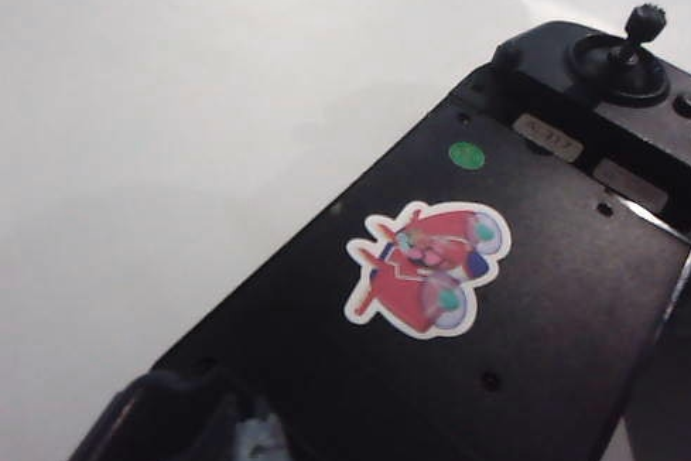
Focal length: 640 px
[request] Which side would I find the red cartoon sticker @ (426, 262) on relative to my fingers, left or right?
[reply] From what I can see, right.
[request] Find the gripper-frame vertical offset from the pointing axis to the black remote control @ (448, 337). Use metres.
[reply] Move 0.026 m down.
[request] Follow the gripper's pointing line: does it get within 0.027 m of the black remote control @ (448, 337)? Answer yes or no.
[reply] No
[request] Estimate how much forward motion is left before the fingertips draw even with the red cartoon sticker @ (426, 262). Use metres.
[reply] That'd be 0.063 m.
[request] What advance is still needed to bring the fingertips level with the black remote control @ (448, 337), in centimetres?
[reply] 4.5 cm.
